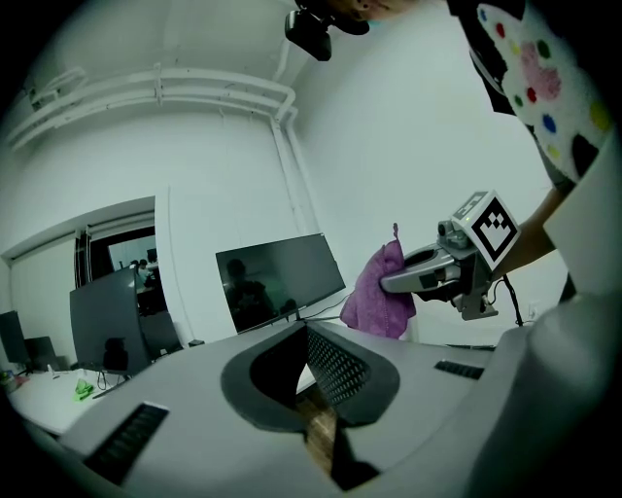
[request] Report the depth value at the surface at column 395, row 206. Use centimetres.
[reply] 99.2
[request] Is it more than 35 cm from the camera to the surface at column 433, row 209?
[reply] Yes
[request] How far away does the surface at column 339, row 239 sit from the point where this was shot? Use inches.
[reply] 53.6
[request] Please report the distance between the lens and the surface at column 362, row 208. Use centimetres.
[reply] 116.9
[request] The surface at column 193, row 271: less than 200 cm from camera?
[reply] Yes
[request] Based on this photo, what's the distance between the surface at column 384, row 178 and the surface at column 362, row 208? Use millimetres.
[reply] 301
